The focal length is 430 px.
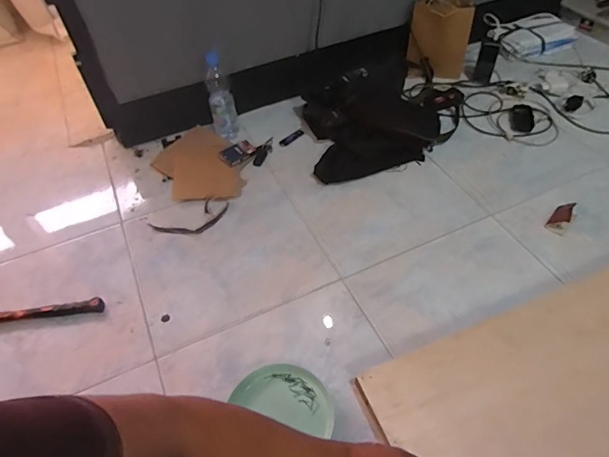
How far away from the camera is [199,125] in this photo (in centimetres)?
127.1

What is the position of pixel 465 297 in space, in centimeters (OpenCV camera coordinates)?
(32.2, 13.7, 83.9)

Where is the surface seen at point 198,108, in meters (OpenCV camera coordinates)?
(-0.304, -0.344, 1.239)

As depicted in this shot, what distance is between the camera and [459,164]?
43.61 inches

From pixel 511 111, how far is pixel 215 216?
901 millimetres

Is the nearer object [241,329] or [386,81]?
[241,329]

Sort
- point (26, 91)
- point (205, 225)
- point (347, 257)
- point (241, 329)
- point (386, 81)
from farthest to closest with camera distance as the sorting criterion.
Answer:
point (26, 91)
point (386, 81)
point (205, 225)
point (347, 257)
point (241, 329)

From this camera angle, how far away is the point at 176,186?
43.81 inches

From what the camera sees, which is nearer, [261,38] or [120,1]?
[120,1]

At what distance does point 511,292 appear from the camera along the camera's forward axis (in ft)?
2.757

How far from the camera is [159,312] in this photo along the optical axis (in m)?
0.874

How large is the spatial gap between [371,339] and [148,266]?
515 mm

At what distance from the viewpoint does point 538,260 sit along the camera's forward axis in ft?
2.960

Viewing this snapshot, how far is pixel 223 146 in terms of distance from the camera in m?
1.187

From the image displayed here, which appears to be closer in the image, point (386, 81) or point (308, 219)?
point (308, 219)

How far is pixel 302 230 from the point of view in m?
0.983

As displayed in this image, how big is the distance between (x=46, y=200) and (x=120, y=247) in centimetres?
31.4

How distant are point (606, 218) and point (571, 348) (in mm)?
419

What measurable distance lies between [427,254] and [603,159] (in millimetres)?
582

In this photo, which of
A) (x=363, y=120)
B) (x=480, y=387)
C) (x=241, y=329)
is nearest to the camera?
(x=480, y=387)

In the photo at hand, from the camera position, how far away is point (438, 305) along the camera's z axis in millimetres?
831

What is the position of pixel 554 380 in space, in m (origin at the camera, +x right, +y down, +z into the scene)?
(0.404, 0.244, 0.671)

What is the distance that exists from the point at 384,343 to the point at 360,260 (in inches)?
7.79
